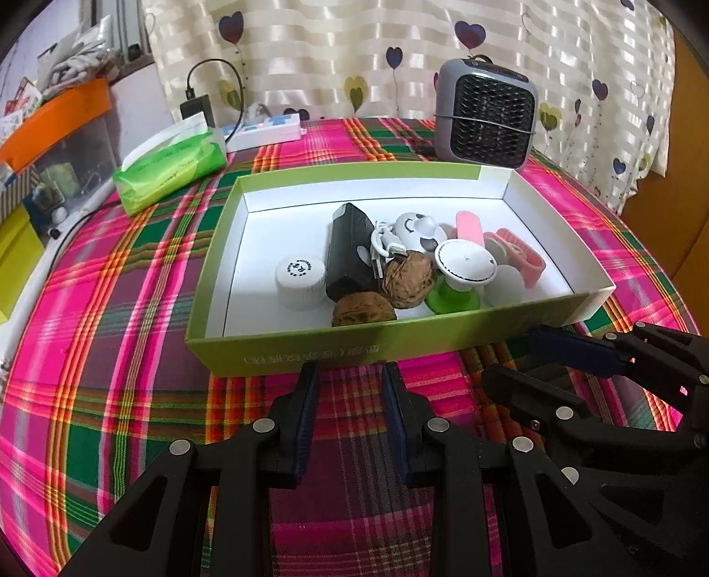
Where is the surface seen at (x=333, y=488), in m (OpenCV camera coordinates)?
(-0.008, 0.081, 0.093)

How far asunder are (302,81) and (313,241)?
1.258 feet

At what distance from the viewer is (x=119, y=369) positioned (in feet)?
0.401

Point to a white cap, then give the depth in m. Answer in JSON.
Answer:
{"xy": [300, 280], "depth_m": 0.142}

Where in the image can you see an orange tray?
[54, 120]

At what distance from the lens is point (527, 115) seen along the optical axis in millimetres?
218

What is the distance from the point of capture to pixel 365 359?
0.125 metres

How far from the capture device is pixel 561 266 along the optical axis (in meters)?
0.174

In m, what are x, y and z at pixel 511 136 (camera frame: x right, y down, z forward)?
(0.172, -0.167, 0.241)

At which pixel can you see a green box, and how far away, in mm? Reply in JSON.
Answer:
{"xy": [304, 349], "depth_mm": 111}

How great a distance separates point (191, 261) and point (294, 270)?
0.096m

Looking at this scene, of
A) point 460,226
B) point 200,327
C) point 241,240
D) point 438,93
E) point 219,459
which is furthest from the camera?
point 438,93

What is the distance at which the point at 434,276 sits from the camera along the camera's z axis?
0.141m

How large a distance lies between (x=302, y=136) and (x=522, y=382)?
401 mm

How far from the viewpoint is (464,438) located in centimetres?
6.8

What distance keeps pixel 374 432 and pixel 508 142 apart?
30.6 centimetres

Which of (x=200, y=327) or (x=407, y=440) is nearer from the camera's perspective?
(x=407, y=440)

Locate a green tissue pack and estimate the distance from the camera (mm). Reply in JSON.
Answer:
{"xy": [167, 171], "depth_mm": 243}

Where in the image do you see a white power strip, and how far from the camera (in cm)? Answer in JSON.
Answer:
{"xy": [263, 129], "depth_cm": 33.1}

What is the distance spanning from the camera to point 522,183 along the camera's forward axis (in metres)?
0.203

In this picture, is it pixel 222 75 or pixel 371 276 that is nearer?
pixel 371 276

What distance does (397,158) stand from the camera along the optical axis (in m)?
0.291

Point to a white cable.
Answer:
(385, 247)
